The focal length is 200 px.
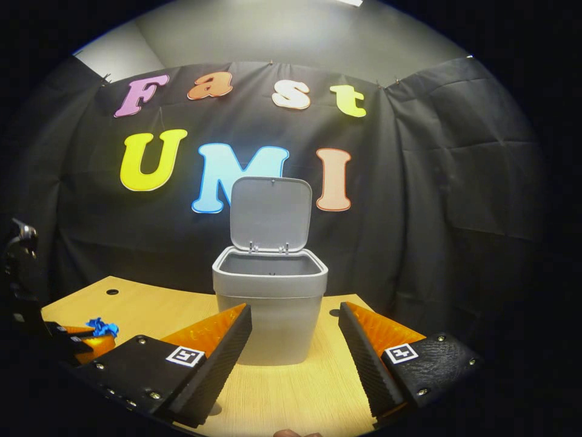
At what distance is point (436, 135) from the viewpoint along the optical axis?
661 mm

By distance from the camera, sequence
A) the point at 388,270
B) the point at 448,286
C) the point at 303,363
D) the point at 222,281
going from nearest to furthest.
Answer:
the point at 222,281, the point at 303,363, the point at 448,286, the point at 388,270

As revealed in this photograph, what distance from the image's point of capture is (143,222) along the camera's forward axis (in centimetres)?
59.0

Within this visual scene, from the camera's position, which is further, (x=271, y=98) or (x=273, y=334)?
(x=271, y=98)

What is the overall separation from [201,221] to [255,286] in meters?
0.483

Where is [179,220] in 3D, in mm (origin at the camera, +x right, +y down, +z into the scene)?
(-415, 4, 631)

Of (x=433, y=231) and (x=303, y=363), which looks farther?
(x=433, y=231)

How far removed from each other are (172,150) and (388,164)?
3.197ft

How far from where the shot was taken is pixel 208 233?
660mm

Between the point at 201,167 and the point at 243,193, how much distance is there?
0.353 m

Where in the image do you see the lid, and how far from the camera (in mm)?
(270, 212), 452 mm

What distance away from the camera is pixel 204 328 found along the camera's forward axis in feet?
0.317

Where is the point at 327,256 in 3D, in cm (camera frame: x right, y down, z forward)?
(15.5, 18.1, 79.0)

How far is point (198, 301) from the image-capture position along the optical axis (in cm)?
55.8

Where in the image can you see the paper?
[101,328]

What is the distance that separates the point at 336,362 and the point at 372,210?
2.320 ft

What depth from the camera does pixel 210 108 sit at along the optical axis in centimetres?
65.3

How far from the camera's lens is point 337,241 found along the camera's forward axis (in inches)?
31.51

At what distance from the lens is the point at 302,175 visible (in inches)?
29.42
